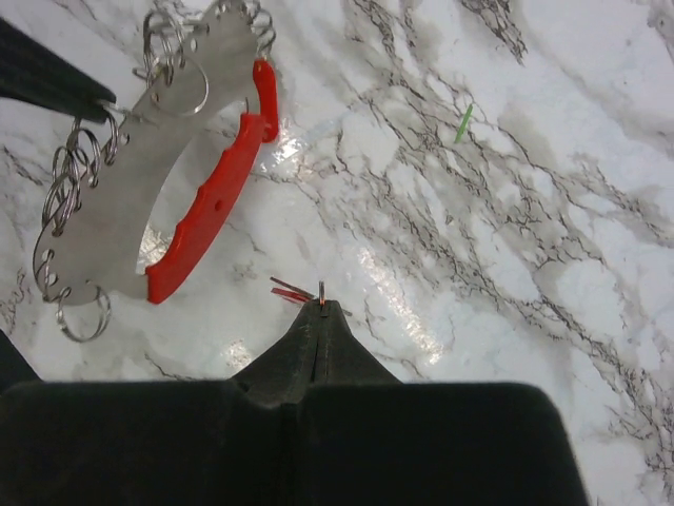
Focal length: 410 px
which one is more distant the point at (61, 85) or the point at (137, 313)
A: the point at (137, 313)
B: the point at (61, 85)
A
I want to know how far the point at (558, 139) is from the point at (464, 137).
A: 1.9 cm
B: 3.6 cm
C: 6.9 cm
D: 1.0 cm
C
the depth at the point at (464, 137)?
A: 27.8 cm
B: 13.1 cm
A
